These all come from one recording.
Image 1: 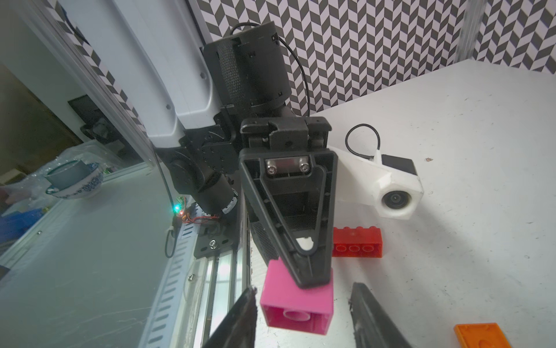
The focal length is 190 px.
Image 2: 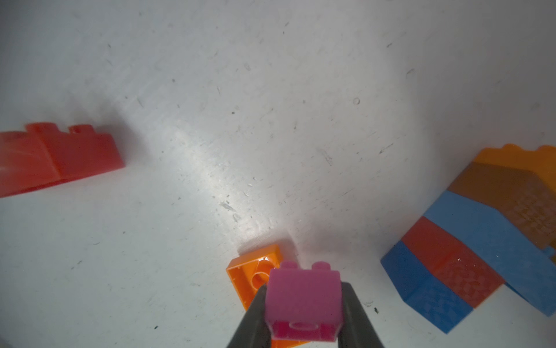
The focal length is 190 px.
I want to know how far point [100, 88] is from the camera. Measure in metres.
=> 0.105m.
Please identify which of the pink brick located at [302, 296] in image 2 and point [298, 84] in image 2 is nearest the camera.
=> The pink brick located at [302, 296] in image 2.
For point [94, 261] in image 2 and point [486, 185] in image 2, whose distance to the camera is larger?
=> Point [94, 261] in image 2.
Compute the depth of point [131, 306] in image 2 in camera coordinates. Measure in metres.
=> 0.136m.
